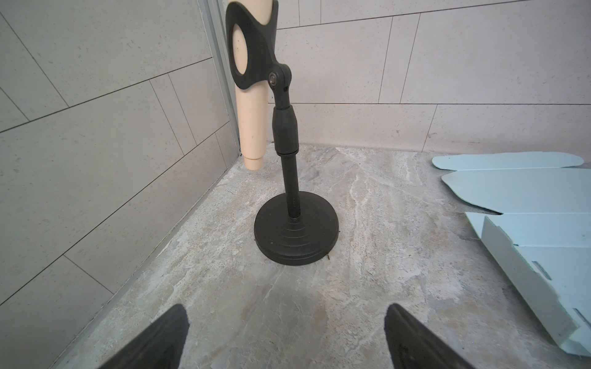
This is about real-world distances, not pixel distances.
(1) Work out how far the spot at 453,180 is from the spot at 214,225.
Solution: Just about 370 millimeters.
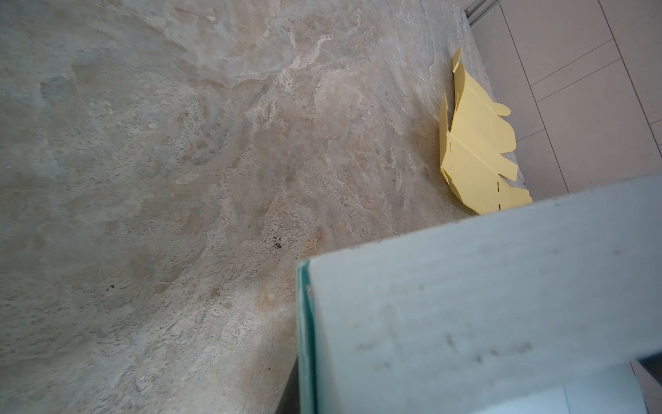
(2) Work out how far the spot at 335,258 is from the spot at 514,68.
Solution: Just about 752 millimeters.
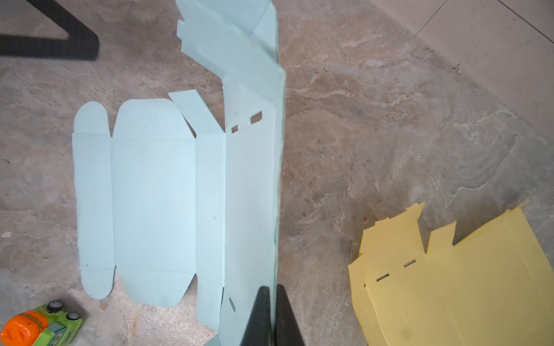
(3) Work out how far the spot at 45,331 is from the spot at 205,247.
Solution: Just about 175 millimeters.
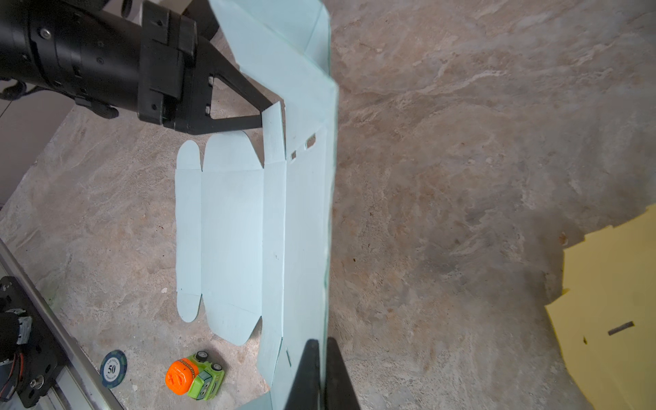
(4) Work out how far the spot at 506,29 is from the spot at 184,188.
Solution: Just about 433 millimeters.
